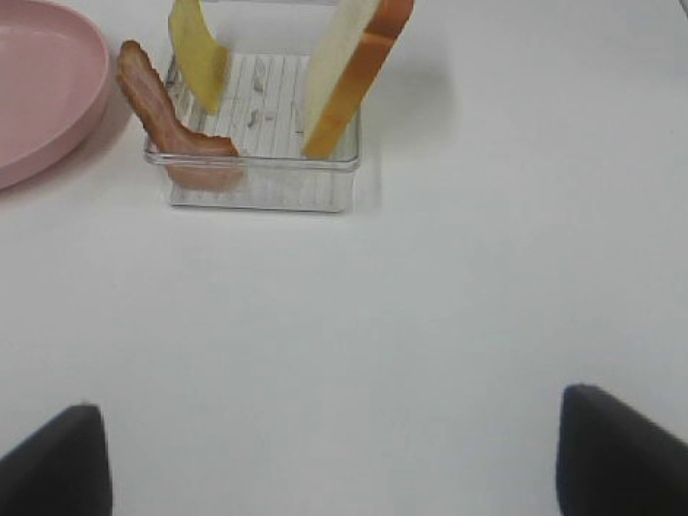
(1) What's the extra depth of the surface at (x=481, y=123) beyond the surface at (x=463, y=399)?
Solution: 5.8 in
(2) What's the extra depth of the surface at (x=186, y=266) beyond the surface at (x=317, y=405)?
Solution: 2.3 in
(3) What's the extra depth of the surface at (x=663, y=139) beyond the surface at (x=67, y=240)?
Solution: 3.0 in
(4) The surface at (x=168, y=184) is how far from the camera?
Solution: 18.5 in
